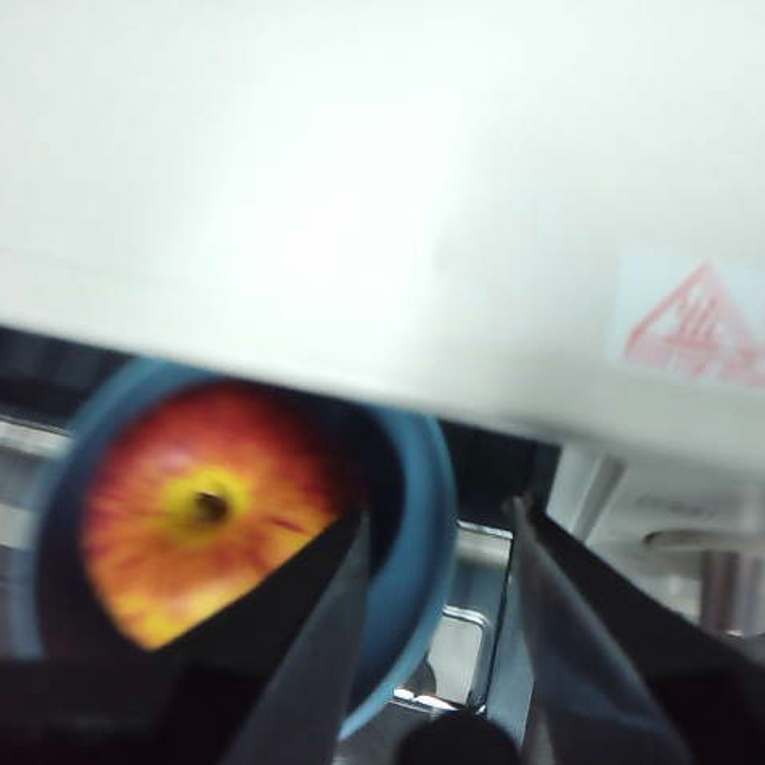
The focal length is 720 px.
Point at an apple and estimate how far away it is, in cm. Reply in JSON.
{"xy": [222, 478], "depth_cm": 18.1}
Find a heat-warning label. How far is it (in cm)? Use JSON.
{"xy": [709, 325], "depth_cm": 12.5}
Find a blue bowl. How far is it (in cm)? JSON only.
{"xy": [397, 445], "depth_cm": 18.7}
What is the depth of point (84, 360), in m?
0.289
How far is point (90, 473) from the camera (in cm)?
20.1
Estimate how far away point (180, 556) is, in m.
0.177
